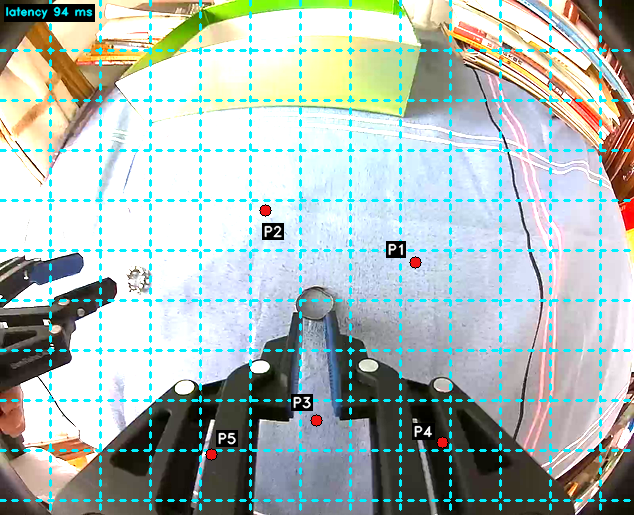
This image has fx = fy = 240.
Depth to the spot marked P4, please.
Around 1.7 in.
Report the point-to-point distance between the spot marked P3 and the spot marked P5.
Around 3.8 in.
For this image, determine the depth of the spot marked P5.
Around 1.5 in.
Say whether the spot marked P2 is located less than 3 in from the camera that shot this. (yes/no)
No.
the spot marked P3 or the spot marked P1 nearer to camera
The spot marked P3.
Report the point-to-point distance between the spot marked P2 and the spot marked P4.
Around 6.0 in.
